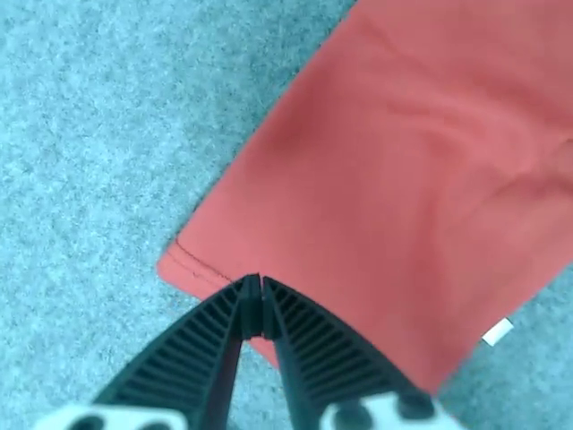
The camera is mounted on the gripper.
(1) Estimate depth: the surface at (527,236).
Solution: 17.1 centimetres
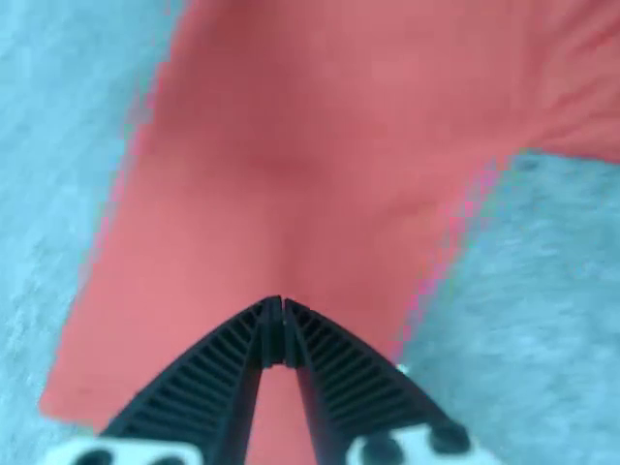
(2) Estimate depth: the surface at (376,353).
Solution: 10.2 centimetres
